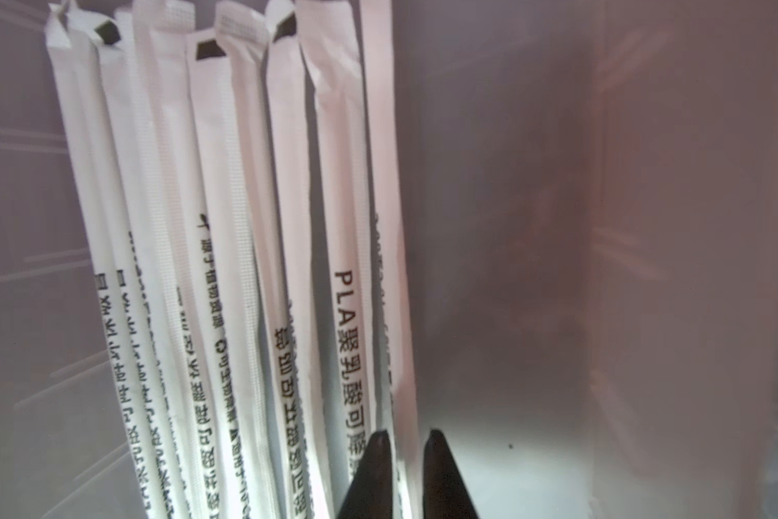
To line the gripper up with the straw at <380, 166>, it should move 0.3 inches to the left and 2.6 inches up.
The forward distance from the fingertips along the gripper's axis to the straw at <380, 166> is 1.4 inches.
